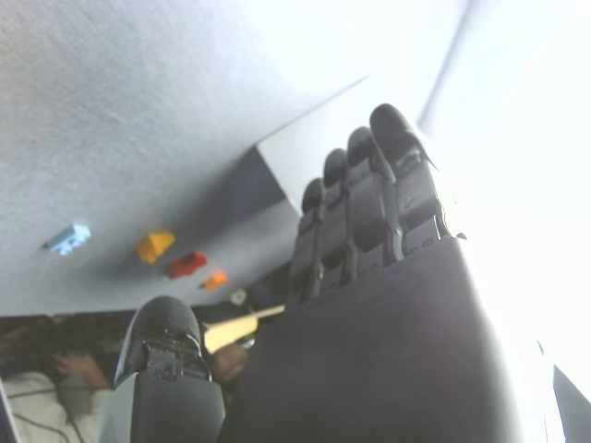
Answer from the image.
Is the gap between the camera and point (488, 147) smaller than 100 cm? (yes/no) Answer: Yes
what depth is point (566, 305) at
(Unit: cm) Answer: Maybe 47.3 cm.
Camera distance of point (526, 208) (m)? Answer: 0.431 m, roughly.
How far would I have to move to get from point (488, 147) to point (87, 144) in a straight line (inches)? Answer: That's roughly 17.7 in.
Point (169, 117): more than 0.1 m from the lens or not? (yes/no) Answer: Yes
